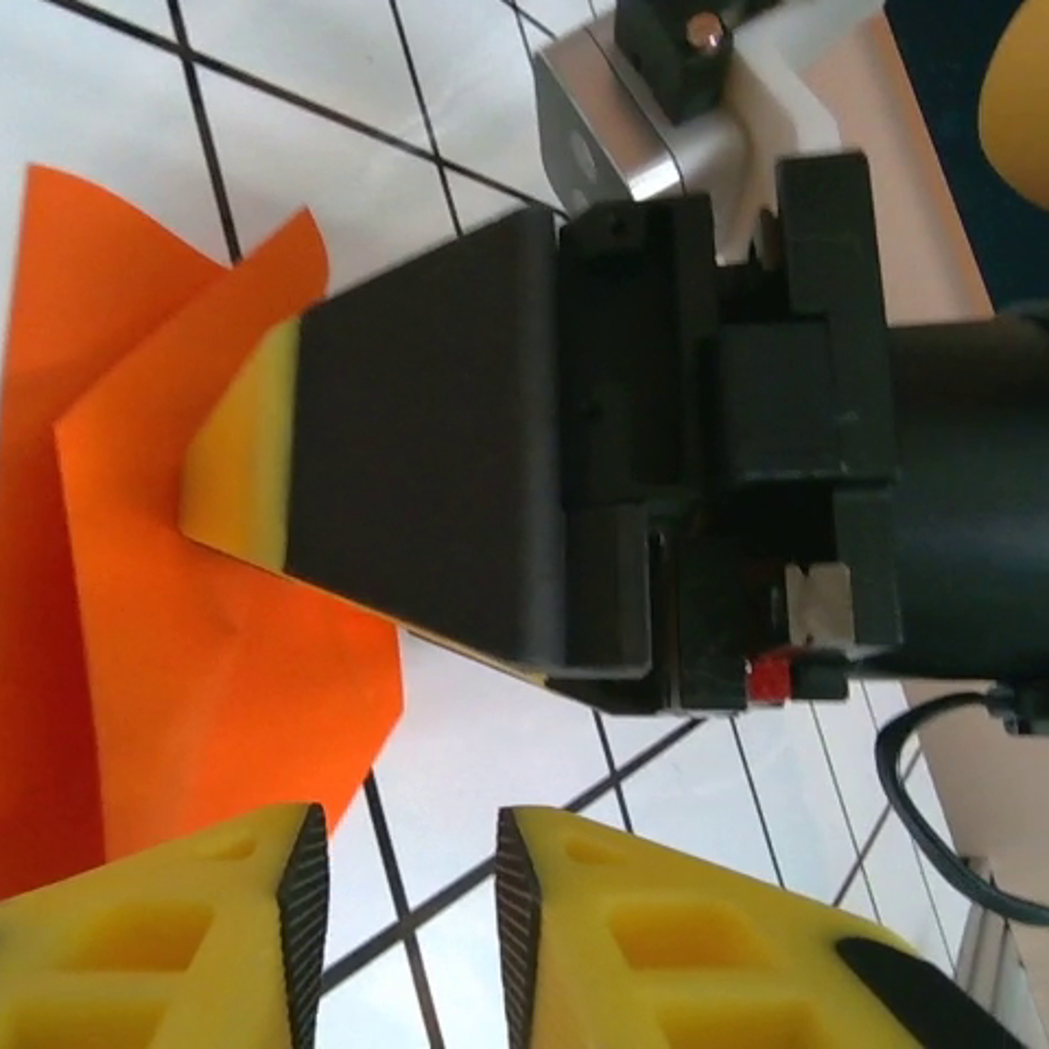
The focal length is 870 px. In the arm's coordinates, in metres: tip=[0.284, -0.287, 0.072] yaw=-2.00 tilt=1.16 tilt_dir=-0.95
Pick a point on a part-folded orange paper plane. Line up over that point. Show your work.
Part-folded orange paper plane: pixel (158, 689)
Spot straight below the gripper: (96, 873)
Offset right in the image ≈ 0.005 m
Offset up in the image ≈ 0.029 m
Image right, in the arm's axes = (cos(yaw), sin(yaw)) = (cos(-2.00), sin(-2.00)) = (-0.416, -0.909)
Image up, in the arm's axes = (-sin(yaw), cos(yaw)) = (0.909, -0.416)
Move = offset right × image right + offset up × image up = 0.005 × (-0.416, -0.909) + 0.029 × (0.909, -0.416) = (0.024, -0.017) m
Target = tip + move = (0.284, -0.287) + (0.024, -0.017) = (0.308, -0.304) m
Distance to move = √(0.024² + (-0.017)²) = 0.029 m
Already lined up (within 0.02 m)? 0.029 ≥ 0.02, so no
